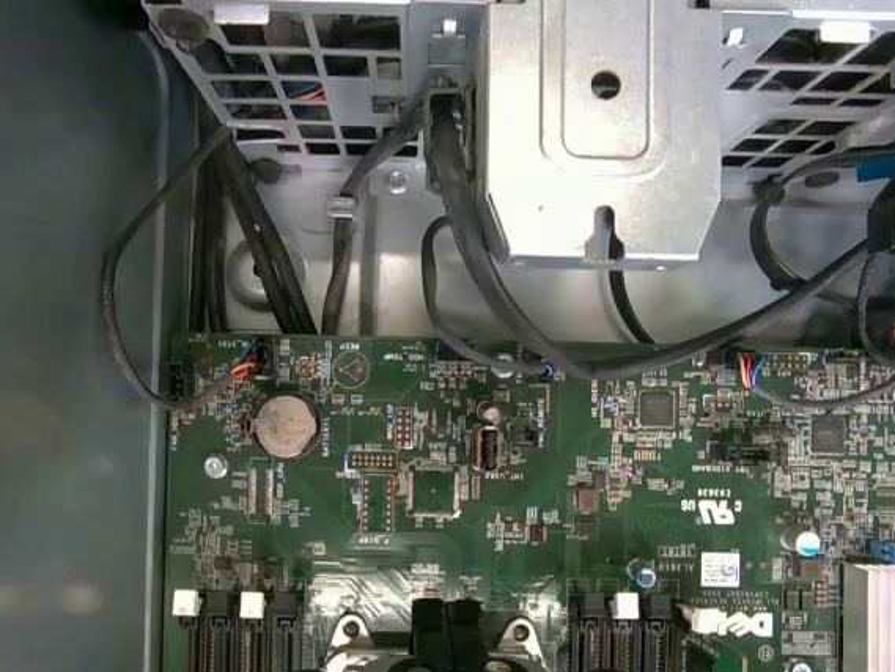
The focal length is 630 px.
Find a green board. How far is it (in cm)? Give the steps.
Location: (672, 471)
Endpoints: (165, 526), (864, 555)
Apparent size = √((864 − 165)² + (555 − 526)²) = 700 px
Physical size ≈ 23.3 cm
Depth = focal length × physical size ÷ apparent size = 630 × 23.3 ÷ 700 = 21.0 cm
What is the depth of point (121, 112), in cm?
17.4
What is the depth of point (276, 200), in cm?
22.7
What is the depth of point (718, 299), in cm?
22.3
